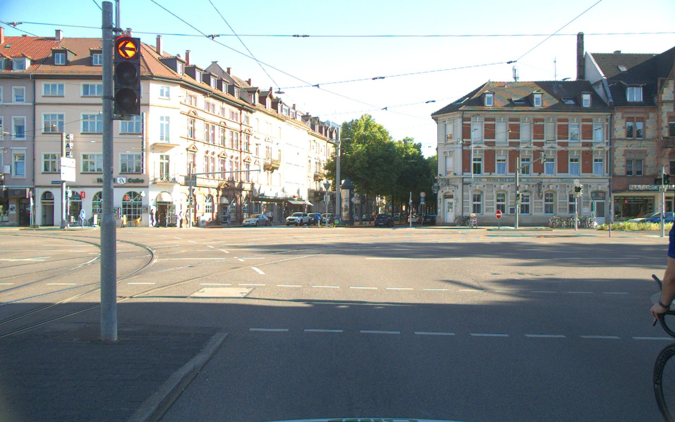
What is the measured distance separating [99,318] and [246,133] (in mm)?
68443

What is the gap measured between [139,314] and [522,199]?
188 ft

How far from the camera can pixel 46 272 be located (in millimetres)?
12645

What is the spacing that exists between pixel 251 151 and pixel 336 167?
1344 centimetres

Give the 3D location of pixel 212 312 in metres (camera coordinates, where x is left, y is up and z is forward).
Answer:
(1.83, -1.40, 7.97)

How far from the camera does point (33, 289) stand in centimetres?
998

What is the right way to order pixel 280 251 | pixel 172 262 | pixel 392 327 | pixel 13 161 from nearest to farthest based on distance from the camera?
pixel 392 327
pixel 172 262
pixel 280 251
pixel 13 161

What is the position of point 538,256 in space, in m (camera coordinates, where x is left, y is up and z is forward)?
(-6.22, -1.48, 18.05)

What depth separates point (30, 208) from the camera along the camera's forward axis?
189ft

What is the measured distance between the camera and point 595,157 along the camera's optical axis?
58.3m

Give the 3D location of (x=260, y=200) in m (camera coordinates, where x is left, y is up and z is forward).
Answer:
(11.45, 0.85, 78.73)

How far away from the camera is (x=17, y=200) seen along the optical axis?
57.0 metres

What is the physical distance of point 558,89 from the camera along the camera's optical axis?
6148 cm

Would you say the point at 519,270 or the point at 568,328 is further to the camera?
the point at 519,270

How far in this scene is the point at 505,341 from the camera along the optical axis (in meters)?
6.71

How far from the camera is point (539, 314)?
27.4 feet

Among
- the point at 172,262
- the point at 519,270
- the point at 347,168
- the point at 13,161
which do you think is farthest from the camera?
the point at 347,168

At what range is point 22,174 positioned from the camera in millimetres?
57298

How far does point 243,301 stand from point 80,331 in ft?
8.51

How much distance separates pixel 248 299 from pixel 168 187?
5191 cm

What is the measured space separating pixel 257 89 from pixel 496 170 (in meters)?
35.9

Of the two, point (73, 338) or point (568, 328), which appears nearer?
point (73, 338)

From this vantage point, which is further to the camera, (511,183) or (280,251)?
(511,183)
